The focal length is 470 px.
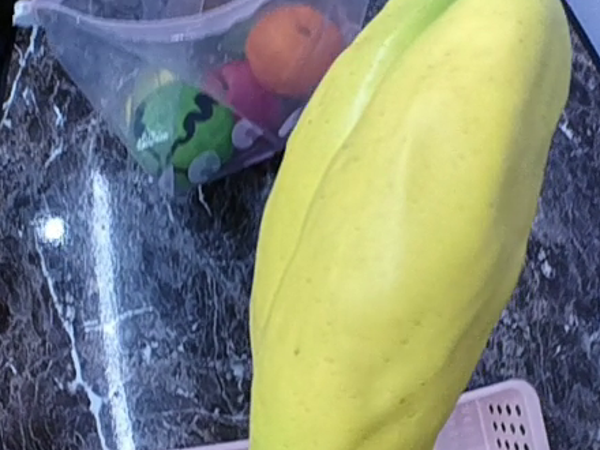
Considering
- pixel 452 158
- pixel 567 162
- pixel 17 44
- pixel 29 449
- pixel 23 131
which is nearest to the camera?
pixel 452 158

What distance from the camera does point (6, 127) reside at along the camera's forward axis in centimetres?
45.6

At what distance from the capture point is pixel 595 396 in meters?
0.34

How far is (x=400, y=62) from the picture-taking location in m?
0.06

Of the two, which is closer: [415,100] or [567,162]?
[415,100]

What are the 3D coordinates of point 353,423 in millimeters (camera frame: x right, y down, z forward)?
(7, 27, 59)

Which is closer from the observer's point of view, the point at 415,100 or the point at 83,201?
the point at 415,100

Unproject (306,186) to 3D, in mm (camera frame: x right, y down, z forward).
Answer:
(1, -6, 73)

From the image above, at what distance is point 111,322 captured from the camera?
38.2 centimetres

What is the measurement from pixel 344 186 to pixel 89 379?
0.39 m

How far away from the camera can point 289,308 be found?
62mm

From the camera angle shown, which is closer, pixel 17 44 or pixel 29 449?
pixel 29 449

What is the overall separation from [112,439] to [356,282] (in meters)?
0.38

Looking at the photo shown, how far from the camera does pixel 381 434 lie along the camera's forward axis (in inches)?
2.38

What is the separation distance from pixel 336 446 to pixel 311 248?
28mm

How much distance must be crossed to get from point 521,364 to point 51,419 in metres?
0.42

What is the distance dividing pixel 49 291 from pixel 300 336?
40.9cm

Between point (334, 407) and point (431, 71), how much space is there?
4.5 cm

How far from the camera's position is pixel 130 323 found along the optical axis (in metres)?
0.38

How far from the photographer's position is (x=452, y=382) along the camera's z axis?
0.06 metres

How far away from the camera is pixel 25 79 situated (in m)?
0.48

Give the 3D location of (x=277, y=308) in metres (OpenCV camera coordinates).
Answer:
(-0.003, 0.012, 0.065)

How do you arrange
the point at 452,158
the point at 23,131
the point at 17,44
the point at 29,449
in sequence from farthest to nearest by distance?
the point at 17,44, the point at 23,131, the point at 29,449, the point at 452,158
